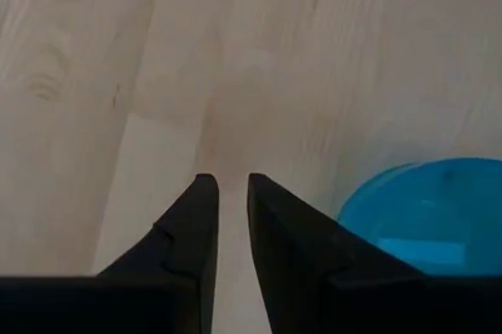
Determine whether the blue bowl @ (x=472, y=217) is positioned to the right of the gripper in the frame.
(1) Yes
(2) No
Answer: (1)
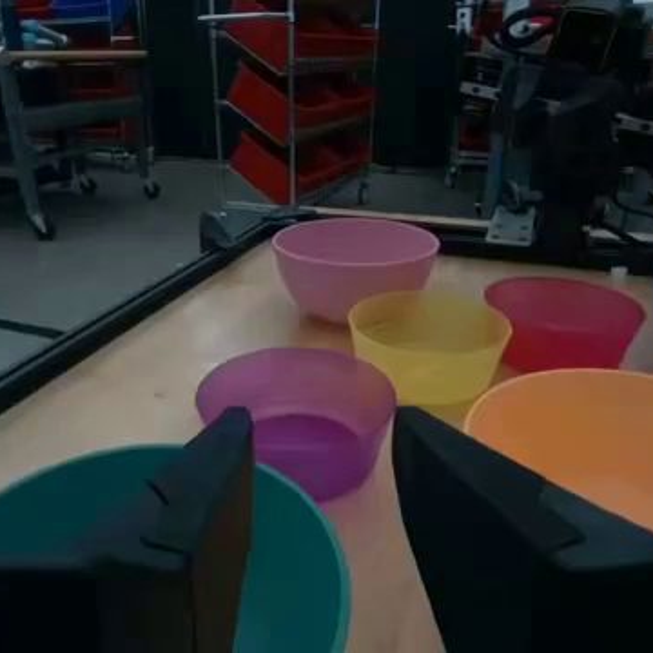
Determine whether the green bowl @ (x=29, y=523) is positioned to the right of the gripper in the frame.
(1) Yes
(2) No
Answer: (2)
